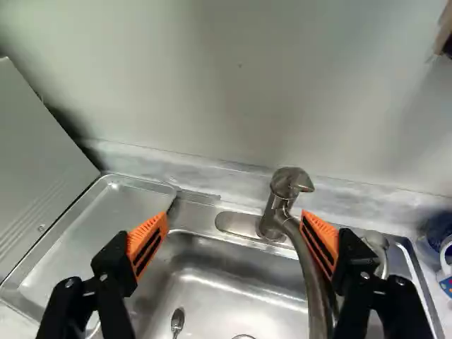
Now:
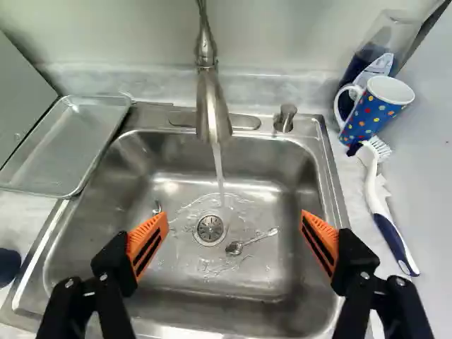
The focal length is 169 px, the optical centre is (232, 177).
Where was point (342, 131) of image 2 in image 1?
[447, 278]
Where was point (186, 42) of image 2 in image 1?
[253, 147]
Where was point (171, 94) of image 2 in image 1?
[222, 188]
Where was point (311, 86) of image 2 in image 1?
[399, 208]
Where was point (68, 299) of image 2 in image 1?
on the gripper
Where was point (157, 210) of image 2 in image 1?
[178, 323]
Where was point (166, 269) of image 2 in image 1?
out of view
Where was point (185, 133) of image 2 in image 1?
[233, 244]
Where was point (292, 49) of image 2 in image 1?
[382, 169]
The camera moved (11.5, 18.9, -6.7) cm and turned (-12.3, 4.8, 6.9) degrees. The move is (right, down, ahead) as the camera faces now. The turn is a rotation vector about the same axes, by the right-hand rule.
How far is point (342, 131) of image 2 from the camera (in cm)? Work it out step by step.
Same point in image 1: (447, 278)
Lens distortion: too large to triangulate
Depth ≈ 42.4 cm
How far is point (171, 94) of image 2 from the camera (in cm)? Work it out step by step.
Same point in image 1: (222, 188)
Lens distortion: small
With the camera's turn undone = (222, 188) rotated by (12.3, -4.8, -6.9) degrees = (207, 154)
Disparity in y = 154 − 94 = 60 px
Pixels from centre = 154 − 177 = -23 px
Depth = (focal length × move down − pixels from centre × move ahead) ÷ disparity = (169 × 18.9 − (-23) × (-6.7)) ÷ 60 = (3194.1 − 154.1) ÷ 60 = 3040 ÷ 60 = 50.7 cm
